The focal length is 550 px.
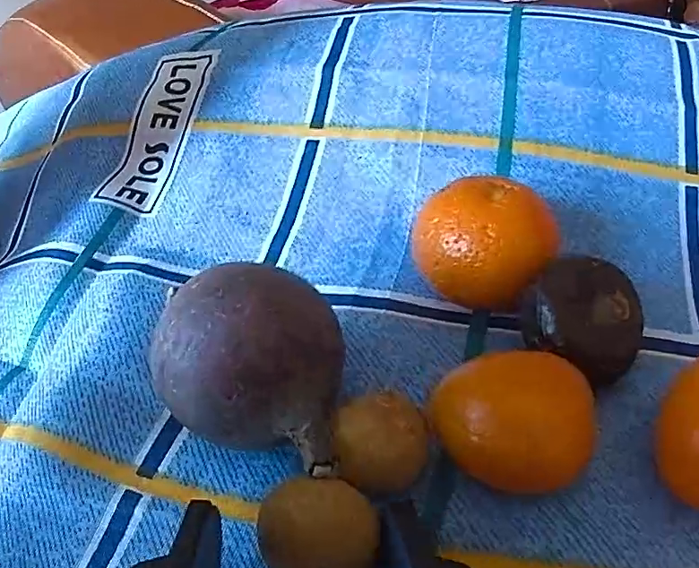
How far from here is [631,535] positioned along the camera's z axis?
11.0 cm

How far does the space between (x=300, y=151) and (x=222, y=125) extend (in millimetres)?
42

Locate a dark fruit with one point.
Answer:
(584, 317)

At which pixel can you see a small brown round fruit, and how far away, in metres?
[317,534], 0.103 metres

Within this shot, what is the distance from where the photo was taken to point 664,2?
2.378m

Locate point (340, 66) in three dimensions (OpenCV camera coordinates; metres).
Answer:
(-0.002, -0.098, 0.235)

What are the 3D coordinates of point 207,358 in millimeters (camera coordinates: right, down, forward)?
(-31, 16, 116)

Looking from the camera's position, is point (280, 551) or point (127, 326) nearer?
point (280, 551)

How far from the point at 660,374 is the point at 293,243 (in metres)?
0.137

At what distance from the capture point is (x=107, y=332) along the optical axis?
0.574 ft

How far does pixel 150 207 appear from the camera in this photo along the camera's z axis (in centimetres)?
23.2

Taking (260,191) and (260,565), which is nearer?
(260,565)

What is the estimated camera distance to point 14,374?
17.3 cm

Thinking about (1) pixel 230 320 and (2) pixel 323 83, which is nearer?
(1) pixel 230 320

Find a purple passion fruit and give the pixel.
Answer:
[245,366]

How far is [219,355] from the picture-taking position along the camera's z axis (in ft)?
0.381

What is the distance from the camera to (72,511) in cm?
13.0

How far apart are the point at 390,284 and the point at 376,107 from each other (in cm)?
8.5

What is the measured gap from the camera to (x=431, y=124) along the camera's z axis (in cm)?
21.8

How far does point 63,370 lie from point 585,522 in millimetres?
165
